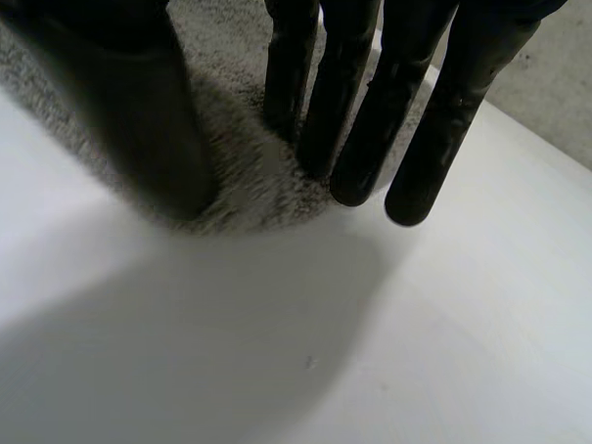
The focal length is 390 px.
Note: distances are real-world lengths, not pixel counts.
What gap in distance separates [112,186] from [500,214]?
0.234 meters

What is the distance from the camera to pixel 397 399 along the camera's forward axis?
117 mm

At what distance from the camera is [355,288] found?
0.474 feet

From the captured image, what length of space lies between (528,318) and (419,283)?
0.064m

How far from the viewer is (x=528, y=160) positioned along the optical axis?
16.22 inches

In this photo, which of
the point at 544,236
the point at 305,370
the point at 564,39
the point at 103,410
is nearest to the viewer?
the point at 103,410

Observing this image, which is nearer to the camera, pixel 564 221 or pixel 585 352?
pixel 585 352

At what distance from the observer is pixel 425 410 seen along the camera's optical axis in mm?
119

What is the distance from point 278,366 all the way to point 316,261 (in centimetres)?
4.6

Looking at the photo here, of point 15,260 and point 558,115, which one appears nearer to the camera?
point 15,260

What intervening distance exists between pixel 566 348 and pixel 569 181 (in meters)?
0.327

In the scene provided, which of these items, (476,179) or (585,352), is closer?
(585,352)

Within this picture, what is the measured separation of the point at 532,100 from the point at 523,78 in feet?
0.115

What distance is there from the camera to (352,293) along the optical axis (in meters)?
0.142

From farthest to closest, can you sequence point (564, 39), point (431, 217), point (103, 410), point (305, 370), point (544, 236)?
1. point (564, 39)
2. point (544, 236)
3. point (431, 217)
4. point (305, 370)
5. point (103, 410)

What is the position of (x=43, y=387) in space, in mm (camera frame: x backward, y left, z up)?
(-84, 56, -37)

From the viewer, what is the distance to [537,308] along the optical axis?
193 mm

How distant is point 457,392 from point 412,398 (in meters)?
0.021

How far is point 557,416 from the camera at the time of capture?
0.470ft

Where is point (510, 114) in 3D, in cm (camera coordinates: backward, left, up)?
(-59.1, -33.0, 16.5)

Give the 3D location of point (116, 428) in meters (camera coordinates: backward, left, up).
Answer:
(-0.084, 0.039, -0.045)

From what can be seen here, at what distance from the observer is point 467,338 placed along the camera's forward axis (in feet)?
0.501

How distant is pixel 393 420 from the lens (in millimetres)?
111
